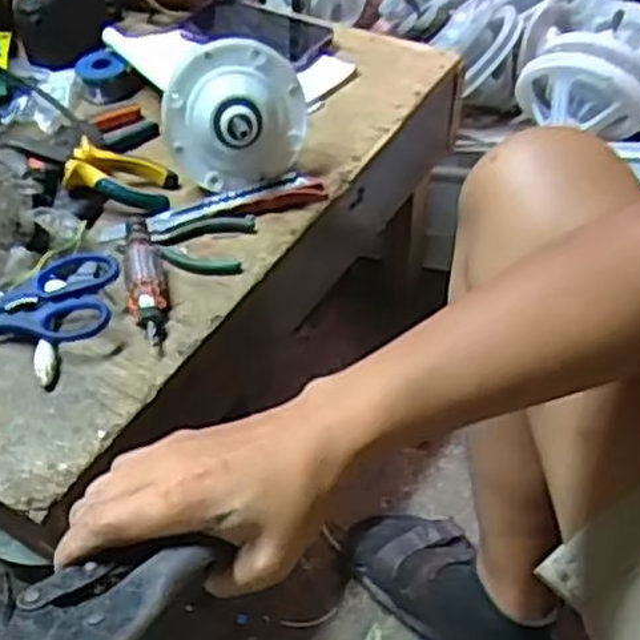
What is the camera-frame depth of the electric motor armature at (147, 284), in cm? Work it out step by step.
Edge pixels: (141, 218), (157, 351)
Actual size across the line of sight ≈ 10.9 cm
Size in the image = √((157 − 141)² + (351 − 218)²) = 134 px
Focal length ≈ 850 px
Distance = focal length × actual size ÷ size in the image = 850 × 10.9 ÷ 134 = 69.1 cm
